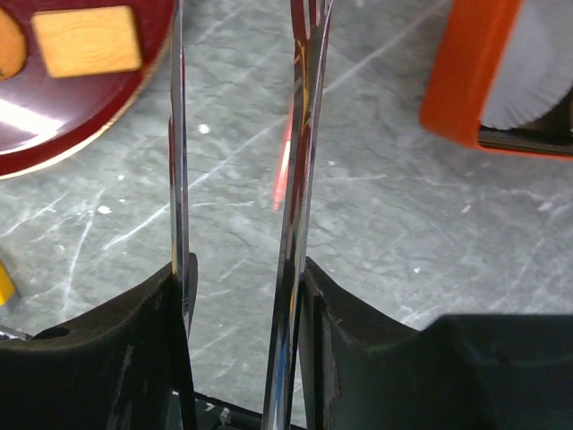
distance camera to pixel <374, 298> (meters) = 0.361
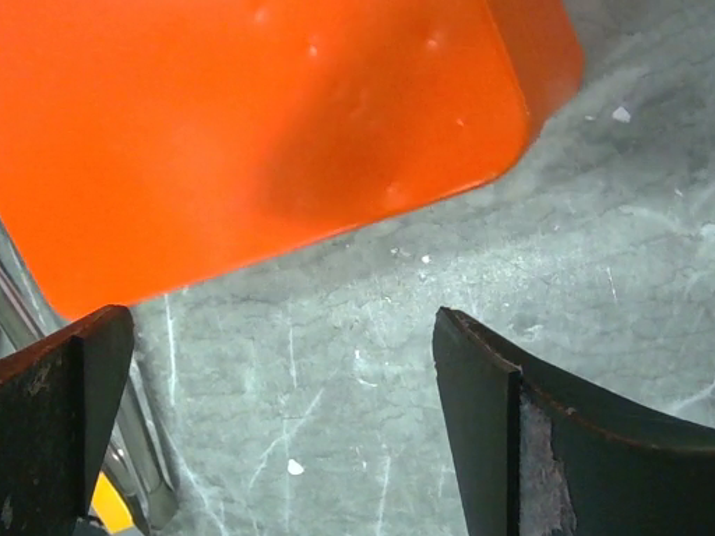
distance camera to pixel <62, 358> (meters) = 0.105
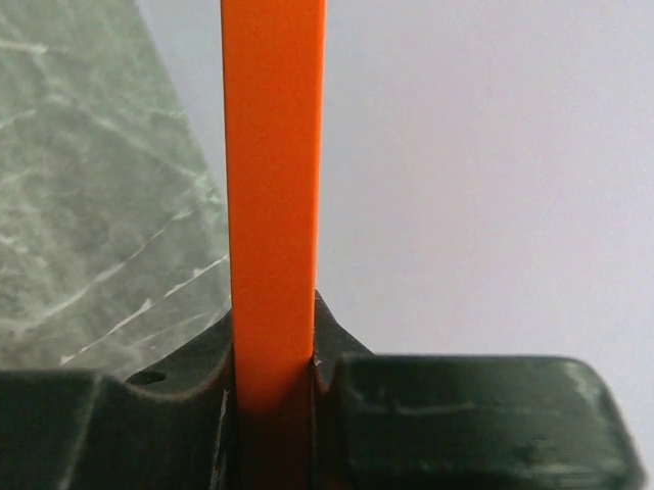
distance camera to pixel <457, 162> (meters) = 0.421
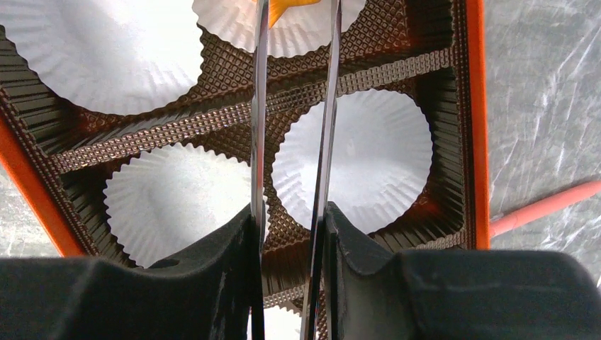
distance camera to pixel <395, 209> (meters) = 0.191
